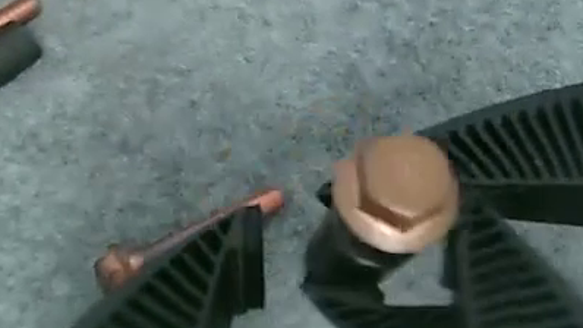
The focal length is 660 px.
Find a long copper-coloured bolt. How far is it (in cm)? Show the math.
Location: (120, 262)
Edges: (96, 275), (277, 189)
Size in the image = sqrt((277 - 96)**2 + (275 - 189)**2) = 200 px
Physical size ~ 7.2 cm
Distance from the camera = focal length * physical size / size in the image = 660 * 7.2 / 200 = 23.8 cm
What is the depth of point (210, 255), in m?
0.115
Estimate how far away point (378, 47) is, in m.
0.312
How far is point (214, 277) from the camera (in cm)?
10.8
